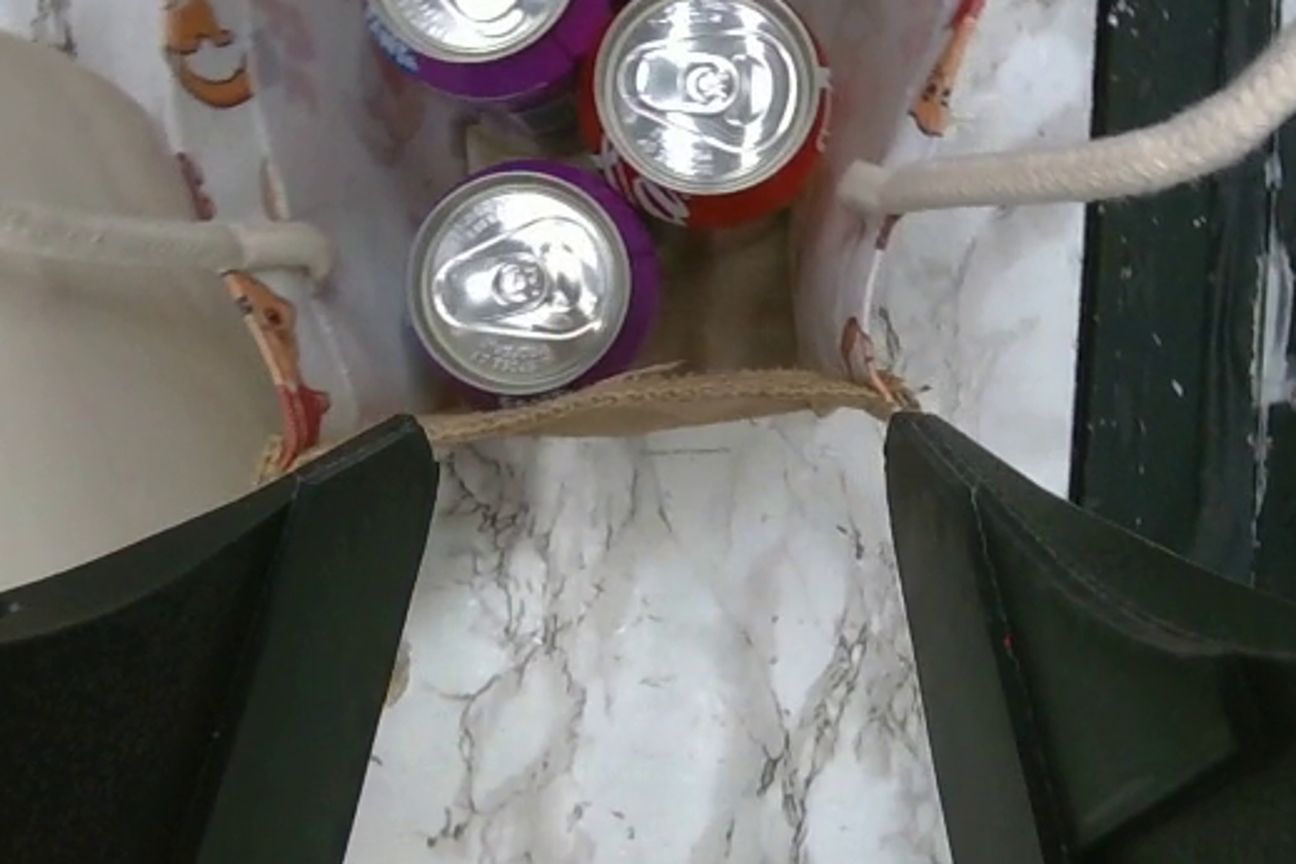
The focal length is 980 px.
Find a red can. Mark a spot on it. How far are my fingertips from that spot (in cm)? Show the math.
Where the fingertips would meet: pixel (658, 437), depth ≈ 14.9 cm
Red can: pixel (705, 108), depth ≈ 23.5 cm
Ahead = object depth − fingertip depth = 23.5 − 14.9 = 8.6 cm
Right of the fingertips ≈ 0.7 cm
Down from the fingertips ≈ -6.8 cm
Total distance = √(ahead² + right² + down²) = √(8.6² + 0.7² + (-6.8)²) = 11.0 cm
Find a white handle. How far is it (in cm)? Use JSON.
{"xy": [1232, 113], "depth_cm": 14.2}
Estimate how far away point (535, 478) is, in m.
0.349
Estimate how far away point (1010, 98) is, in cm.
35.2
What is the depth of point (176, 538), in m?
0.095
